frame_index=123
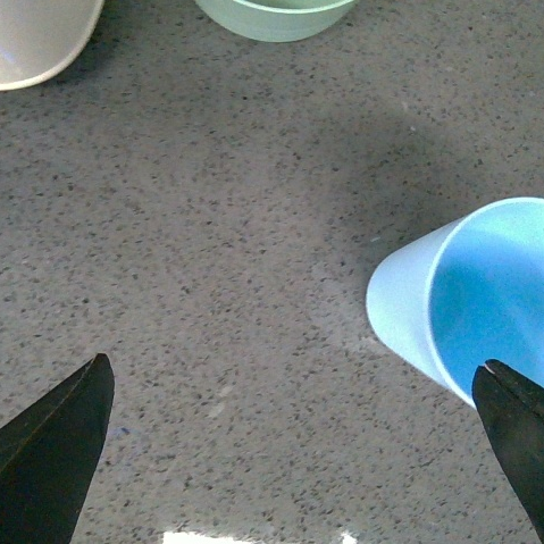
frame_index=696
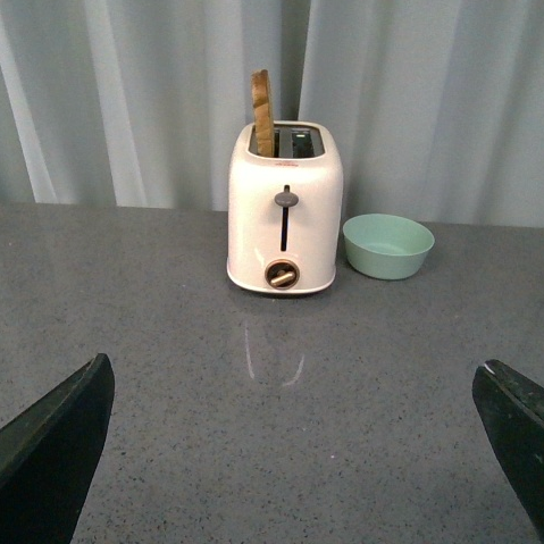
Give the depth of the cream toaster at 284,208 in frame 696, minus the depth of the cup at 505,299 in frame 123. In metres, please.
0.269 m
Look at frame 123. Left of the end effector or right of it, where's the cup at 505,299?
Right
